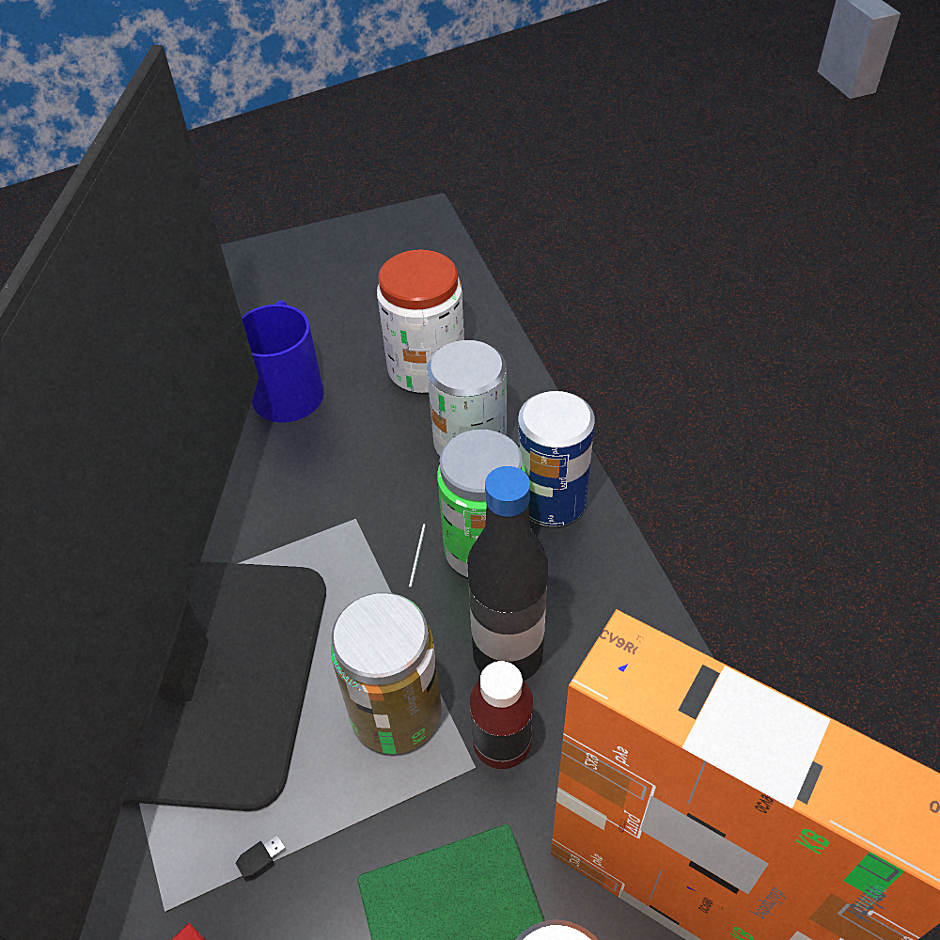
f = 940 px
What's the distance from my viewpoint to the plug seen at (x=259, y=857)? Round it. Answer: approx. 69 cm
Can you tell me which is farther away, the spot at pixel (x=104, y=718) or the can seen at (x=556, y=455)? Answer: the can seen at (x=556, y=455)
Determine the distance from the can seen at (x=556, y=455) to the spot at pixel (x=748, y=431). Round it. Answer: approx. 152 cm
Give the depth of the bottle seen at (x=501, y=716) relative to the camera. Round it. Answer: approx. 68 cm
How far does the bottle seen at (x=501, y=716) sit from the plug seen at (x=259, y=857)? Round it. Answer: approx. 21 cm
For this image, is the spot at pixel (x=248, y=681) less than 50 cm away from the camera? Answer: no
Tell me how far into the scene the spot at pixel (x=677, y=836) sits, measured from the camera. Round it. Answer: approx. 54 cm
